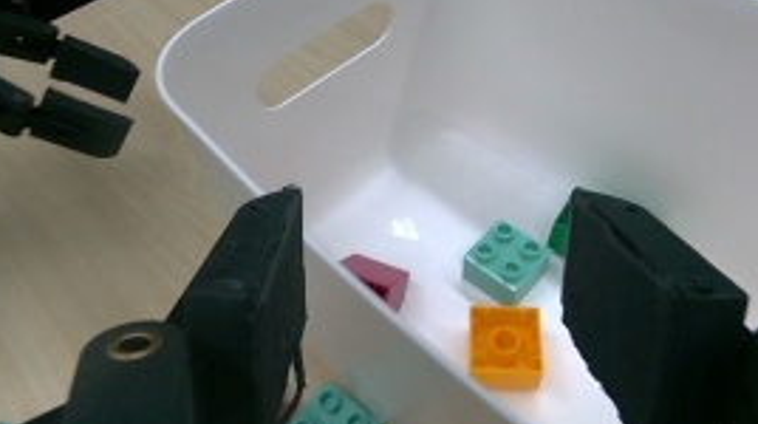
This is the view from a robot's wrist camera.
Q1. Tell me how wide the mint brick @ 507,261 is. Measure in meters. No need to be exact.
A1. 0.03 m

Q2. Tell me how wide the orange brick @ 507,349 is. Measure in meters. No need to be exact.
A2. 0.03 m

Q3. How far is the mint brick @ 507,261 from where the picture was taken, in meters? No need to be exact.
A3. 0.30 m

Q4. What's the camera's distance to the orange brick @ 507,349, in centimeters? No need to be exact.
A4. 28 cm

